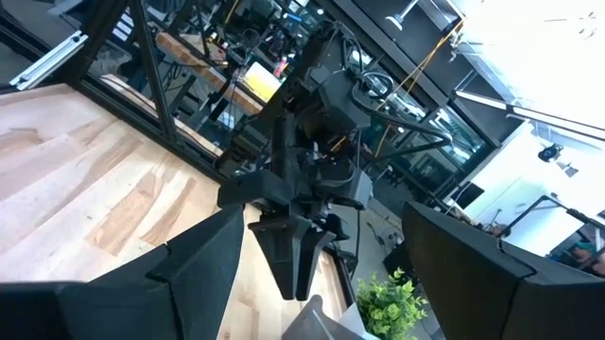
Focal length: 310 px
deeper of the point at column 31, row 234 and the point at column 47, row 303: the point at column 31, row 234
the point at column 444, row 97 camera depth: 4.22 meters
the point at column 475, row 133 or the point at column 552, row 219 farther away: the point at column 475, row 133
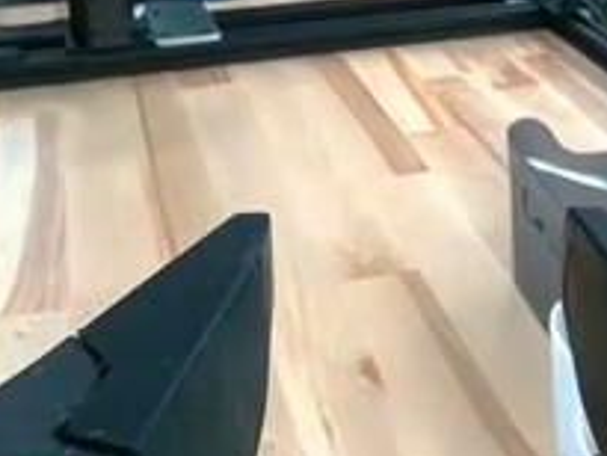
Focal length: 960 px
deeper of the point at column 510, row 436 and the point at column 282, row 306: the point at column 282, row 306
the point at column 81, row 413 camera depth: 0.07 meters
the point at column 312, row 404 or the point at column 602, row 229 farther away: the point at column 312, row 404
